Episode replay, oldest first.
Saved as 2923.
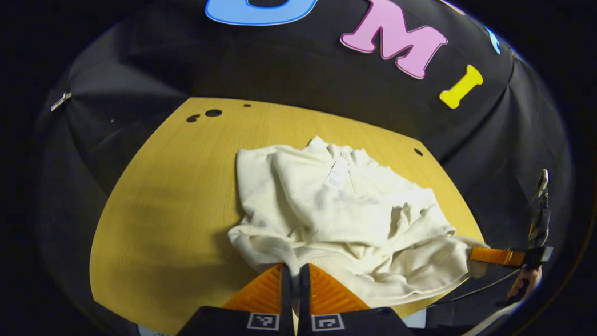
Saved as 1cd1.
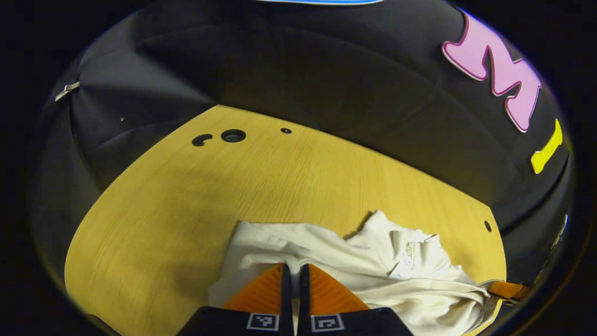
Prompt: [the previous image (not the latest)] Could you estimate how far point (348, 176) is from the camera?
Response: 40.4 cm.

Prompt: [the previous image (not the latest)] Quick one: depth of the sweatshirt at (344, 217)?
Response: 26.5 cm.

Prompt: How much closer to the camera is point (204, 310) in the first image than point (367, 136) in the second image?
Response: 36.6 cm.

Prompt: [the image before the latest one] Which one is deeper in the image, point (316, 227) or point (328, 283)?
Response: Point (316, 227).

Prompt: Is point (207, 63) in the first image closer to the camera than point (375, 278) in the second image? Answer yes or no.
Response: No.

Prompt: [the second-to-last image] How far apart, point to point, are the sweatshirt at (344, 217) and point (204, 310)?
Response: 24.2 cm.

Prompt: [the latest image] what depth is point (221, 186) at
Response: 26.9 cm.

